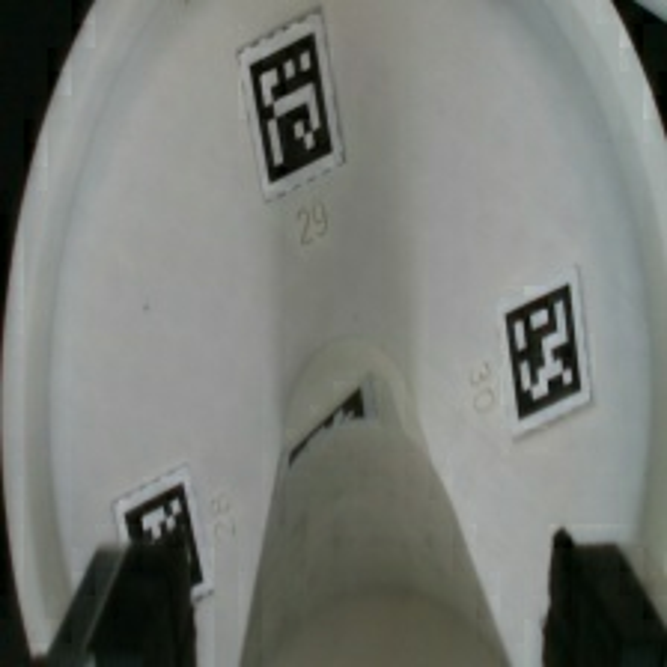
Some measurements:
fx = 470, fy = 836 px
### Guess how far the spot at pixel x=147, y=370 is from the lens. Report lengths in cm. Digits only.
14.9

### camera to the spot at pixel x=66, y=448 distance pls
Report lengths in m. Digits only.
0.151

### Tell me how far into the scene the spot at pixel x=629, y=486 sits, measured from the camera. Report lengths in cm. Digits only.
15.4

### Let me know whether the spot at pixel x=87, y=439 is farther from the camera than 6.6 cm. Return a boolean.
true

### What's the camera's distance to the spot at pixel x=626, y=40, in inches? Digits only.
5.1

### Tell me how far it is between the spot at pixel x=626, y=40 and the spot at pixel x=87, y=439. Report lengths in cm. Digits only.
17.4

